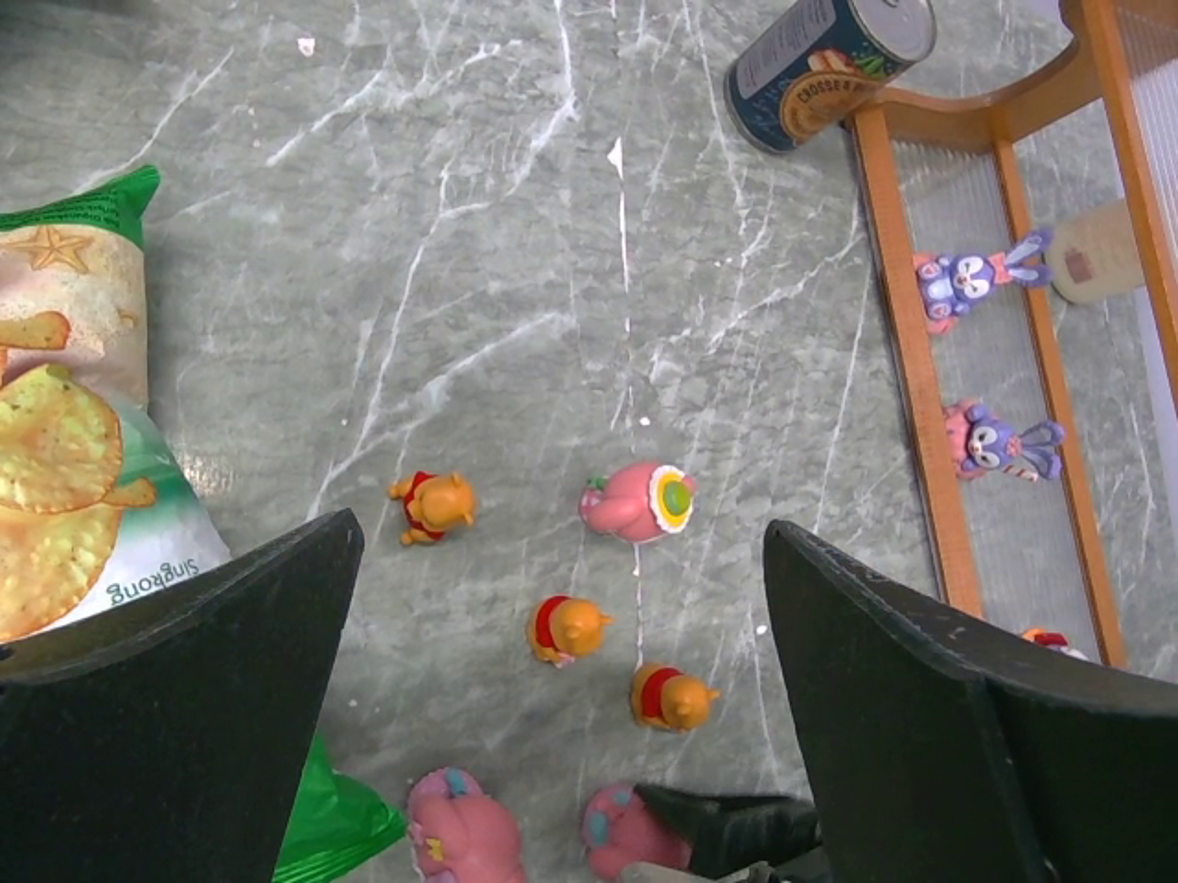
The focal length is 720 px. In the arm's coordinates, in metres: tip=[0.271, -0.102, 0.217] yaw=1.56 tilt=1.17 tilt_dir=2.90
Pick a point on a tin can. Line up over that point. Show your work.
Tin can: at (829, 54)
Where the gripper would land: (355, 572)
Offset right in the picture: about 0.220 m
Offset up in the picture: about 0.300 m
Picture right, in the arm's axes = (cos(yaw), sin(yaw)) = (cos(1.56), sin(1.56)) = (0.011, 1.000)
Picture up, in the arm's axes = (-sin(yaw), cos(yaw)) = (-1.000, 0.011)
Move = offset right * picture right + offset up * picture up = 0.220 * (0.011, 1.000) + 0.300 * (-1.000, 0.011) = (-0.298, 0.223) m
New position = tip + move = (0.271, -0.102) + (-0.298, 0.223) = (-0.027, 0.121) m
Length of the move = sqrt((-0.298)^2 + 0.223^2) = 0.372 m
Lined up already (within 0.02 m)? 0.372 >= 0.02, so no
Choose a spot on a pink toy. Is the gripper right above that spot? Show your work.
Pink toy: at (639, 504)
Where the gripper would land: (355, 572)
Offset right in the picture: about 0.117 m
Offset up in the picture: about 0.034 m
Picture right, in the arm's axes = (cos(yaw), sin(yaw)) = (cos(1.56), sin(1.56)) = (0.011, 1.000)
Picture up, in the arm's axes = (-sin(yaw), cos(yaw)) = (-1.000, 0.011)
Move = offset right * picture right + offset up * picture up = 0.117 * (0.011, 1.000) + 0.034 * (-1.000, 0.011) = (-0.033, 0.117) m
New position = tip + move = (0.271, -0.102) + (-0.033, 0.117) = (0.238, 0.015) m
Length of the move = sqrt((-0.033)^2 + 0.117^2) = 0.122 m
Lined up (within 0.02 m)? 0.122 >= 0.02, so no
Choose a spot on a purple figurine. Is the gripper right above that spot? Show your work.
Purple figurine: at (983, 442)
Where the gripper would land: (355, 572)
Offset right in the picture: about 0.398 m
Offset up in the picture: about 0.102 m
Picture right, in the arm's axes = (cos(yaw), sin(yaw)) = (cos(1.56), sin(1.56)) = (0.011, 1.000)
Picture up, in the arm's axes = (-sin(yaw), cos(yaw)) = (-1.000, 0.011)
Move = offset right * picture right + offset up * picture up = 0.398 * (0.011, 1.000) + 0.102 * (-1.000, 0.011) = (-0.098, 0.399) m
New position = tip + move = (0.271, -0.102) + (-0.098, 0.399) = (0.173, 0.297) m
Length of the move = sqrt((-0.098)^2 + 0.399^2) = 0.411 m
Lined up (within 0.02 m)? 0.411 >= 0.02, so no
